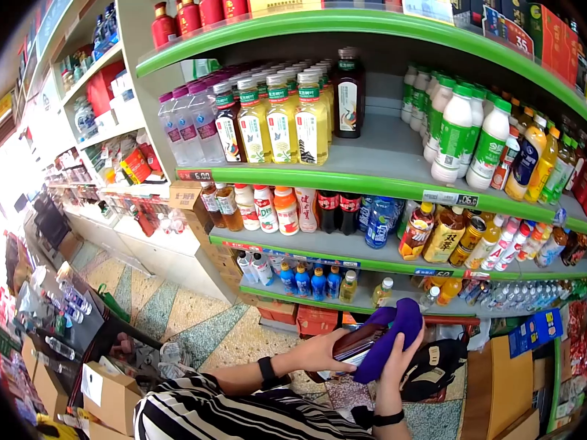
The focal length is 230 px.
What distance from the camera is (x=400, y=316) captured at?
359 mm

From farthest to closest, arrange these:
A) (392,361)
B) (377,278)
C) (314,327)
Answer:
(314,327), (377,278), (392,361)

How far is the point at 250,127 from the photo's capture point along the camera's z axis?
0.444 m

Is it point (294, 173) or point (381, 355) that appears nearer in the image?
point (381, 355)

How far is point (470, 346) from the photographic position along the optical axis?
817 millimetres

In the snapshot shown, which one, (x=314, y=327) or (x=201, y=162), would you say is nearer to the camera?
(x=201, y=162)

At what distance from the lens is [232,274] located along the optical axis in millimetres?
1263

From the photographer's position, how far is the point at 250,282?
1.011 m

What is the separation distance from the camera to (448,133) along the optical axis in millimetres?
326

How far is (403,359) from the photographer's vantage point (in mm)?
325

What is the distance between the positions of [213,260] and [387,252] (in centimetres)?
96.2

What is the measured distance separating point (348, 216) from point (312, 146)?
27.8 centimetres

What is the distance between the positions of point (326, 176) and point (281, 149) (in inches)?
4.53

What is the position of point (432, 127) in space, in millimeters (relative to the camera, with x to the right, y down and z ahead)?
(306, -205, 399)

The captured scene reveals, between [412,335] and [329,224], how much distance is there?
0.424 meters

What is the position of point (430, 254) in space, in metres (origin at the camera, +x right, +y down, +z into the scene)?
(0.398, 0.100, 0.564)

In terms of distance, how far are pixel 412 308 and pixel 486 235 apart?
0.330m

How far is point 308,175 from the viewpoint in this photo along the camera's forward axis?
19.70 inches

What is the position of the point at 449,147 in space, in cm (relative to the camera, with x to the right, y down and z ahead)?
(29.8, -14.0, 34.1)

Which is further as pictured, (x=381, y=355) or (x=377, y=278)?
(x=377, y=278)

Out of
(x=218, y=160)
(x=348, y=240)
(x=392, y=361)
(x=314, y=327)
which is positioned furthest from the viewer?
(x=314, y=327)

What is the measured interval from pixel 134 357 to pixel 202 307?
2.425 ft

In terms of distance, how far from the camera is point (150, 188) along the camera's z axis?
0.979m
